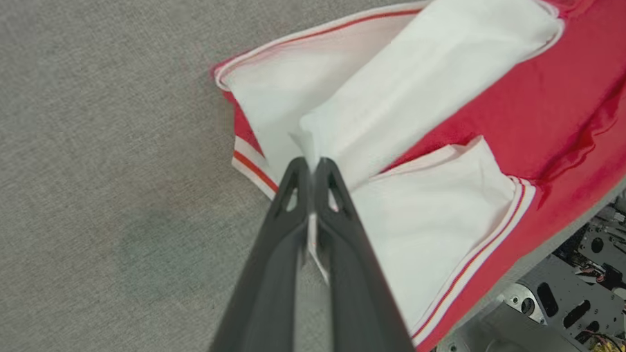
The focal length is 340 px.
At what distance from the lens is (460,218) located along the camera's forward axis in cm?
22.4

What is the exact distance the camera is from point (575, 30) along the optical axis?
0.770ft

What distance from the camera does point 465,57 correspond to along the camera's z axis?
141 mm

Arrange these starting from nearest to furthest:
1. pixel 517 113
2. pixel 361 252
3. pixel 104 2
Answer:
1. pixel 361 252
2. pixel 104 2
3. pixel 517 113

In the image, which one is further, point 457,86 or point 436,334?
point 436,334

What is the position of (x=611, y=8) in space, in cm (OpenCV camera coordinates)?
(22.1, -12.4, 23.9)

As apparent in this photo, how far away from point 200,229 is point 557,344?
455 millimetres

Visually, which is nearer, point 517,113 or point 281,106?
point 281,106

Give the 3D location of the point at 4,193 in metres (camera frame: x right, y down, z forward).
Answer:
(-0.159, 0.009, 0.165)

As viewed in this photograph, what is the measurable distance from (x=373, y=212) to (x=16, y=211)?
7.66 inches

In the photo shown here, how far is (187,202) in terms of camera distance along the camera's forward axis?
0.187 meters

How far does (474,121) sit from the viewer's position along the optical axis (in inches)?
8.88

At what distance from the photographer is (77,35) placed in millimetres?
164

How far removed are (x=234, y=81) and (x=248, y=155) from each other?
41 mm

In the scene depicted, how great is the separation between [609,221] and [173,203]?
2.058 ft

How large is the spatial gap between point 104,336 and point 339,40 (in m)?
0.213

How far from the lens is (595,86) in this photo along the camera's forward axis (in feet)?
0.807

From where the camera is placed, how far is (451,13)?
0.462 feet

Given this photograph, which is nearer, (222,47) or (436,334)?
(222,47)

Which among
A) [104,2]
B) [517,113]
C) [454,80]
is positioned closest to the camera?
[454,80]

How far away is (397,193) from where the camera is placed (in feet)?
0.685

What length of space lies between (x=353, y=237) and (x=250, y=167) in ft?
0.395

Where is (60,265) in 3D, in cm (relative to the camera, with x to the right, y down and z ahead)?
(-13.5, 4.8, 17.6)
